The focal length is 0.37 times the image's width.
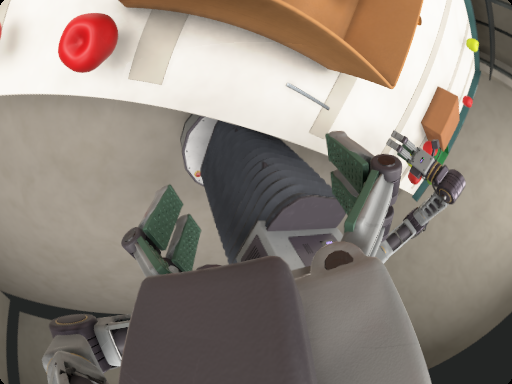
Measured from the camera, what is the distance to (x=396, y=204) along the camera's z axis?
3650 millimetres

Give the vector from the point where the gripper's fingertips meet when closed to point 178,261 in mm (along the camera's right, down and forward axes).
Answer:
(-50, 48, -24)

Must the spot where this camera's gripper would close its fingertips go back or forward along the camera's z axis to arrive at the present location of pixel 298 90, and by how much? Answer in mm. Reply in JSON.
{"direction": "forward", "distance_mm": 320}

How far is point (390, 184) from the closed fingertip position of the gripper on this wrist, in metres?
0.090

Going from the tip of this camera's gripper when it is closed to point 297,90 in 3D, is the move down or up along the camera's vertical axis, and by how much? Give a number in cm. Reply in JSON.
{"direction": "up", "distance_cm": 27.0}

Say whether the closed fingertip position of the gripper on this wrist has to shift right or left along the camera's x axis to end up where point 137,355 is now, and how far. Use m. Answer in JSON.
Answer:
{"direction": "left", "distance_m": 0.018}

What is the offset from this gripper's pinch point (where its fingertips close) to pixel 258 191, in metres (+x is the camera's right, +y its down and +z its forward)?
(0.008, 0.001, 0.419)

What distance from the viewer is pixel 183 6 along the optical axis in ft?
0.663

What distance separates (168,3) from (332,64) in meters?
0.375

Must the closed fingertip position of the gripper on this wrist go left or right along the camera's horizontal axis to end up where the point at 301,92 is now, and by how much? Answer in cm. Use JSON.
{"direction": "right", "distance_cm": 12.5}

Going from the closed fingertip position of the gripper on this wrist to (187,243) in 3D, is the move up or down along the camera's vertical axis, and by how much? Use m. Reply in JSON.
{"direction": "down", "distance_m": 0.040}

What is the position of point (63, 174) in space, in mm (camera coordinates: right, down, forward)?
(-1428, -130, 898)

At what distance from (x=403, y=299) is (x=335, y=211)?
4.715 m

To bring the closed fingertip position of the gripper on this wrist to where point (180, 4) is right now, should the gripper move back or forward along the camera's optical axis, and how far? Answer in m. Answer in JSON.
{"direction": "forward", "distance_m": 0.056}

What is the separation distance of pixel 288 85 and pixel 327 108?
164mm

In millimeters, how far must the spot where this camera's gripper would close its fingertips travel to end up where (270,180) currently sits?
410

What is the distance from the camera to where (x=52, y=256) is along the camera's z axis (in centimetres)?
119.3

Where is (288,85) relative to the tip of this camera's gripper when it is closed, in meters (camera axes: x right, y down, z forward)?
(0.085, -0.273, 0.302)

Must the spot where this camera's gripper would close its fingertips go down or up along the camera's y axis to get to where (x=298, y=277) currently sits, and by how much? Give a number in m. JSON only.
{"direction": "down", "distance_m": 0.027}

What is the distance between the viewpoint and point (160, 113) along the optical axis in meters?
1.020
